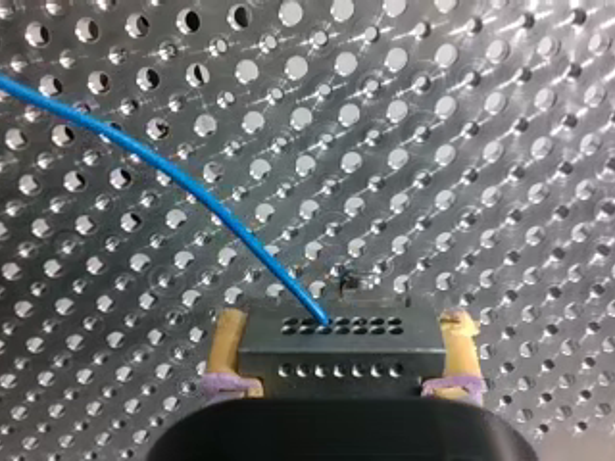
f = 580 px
- Camera-to-point (319,250) range?
[A] 30.7 cm
[B] 10.8 cm
[C] 6.4 cm
[D] 18.2 cm
- [A]
- Give me the depth of point (187,348).
[A] 33.5 cm
[B] 18.7 cm
- [A]
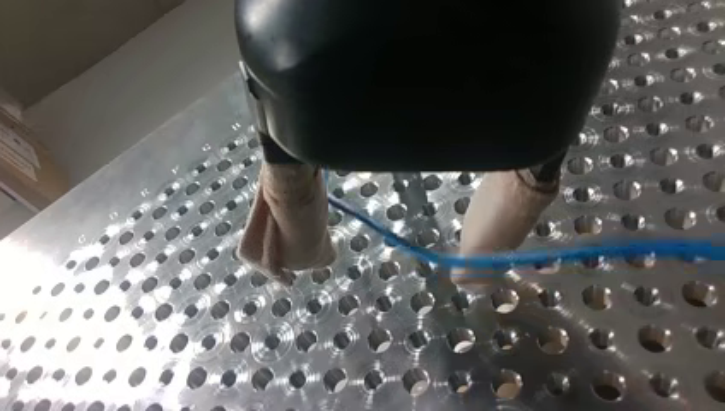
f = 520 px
- Camera-to-point (175,110) range?
[A] 171.5 cm
[B] 118.2 cm
- [A]
- Give me the depth of point (708,178).
[A] 28.2 cm
[B] 17.7 cm
[C] 11.1 cm
- [B]
